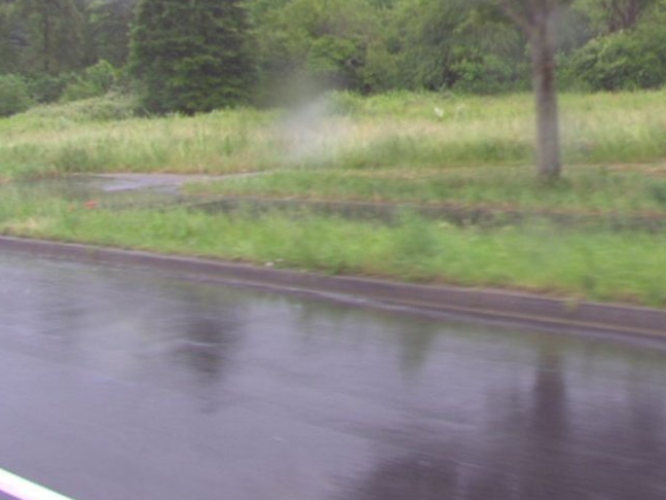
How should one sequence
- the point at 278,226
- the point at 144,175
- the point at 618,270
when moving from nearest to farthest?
the point at 618,270, the point at 278,226, the point at 144,175

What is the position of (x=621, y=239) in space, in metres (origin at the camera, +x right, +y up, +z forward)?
(2.57, 0.06, 8.98)

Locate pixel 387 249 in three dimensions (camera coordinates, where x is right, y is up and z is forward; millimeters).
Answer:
(522, 6, 9604)

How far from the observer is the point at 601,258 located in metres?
8.04

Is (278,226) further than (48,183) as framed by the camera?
No

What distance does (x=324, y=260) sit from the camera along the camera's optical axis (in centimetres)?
992

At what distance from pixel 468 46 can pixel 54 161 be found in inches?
1772

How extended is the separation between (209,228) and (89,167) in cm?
1474

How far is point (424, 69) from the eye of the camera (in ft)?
236

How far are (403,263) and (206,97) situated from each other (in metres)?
75.3

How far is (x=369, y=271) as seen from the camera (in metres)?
9.56

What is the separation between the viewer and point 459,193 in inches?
657

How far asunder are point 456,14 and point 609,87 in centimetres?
1328

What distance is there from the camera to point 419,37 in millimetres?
72186

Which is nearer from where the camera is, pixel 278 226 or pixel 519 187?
pixel 278 226

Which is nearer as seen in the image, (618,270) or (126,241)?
(618,270)

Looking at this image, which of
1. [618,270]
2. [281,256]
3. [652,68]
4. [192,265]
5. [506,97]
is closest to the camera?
[618,270]

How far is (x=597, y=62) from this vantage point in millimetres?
62311

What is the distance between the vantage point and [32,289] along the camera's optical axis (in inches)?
569

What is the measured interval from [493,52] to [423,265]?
201 ft

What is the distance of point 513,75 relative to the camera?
233 feet

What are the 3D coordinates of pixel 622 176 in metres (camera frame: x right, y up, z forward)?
(5.26, 1.25, 18.24)

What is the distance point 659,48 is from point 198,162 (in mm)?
42127
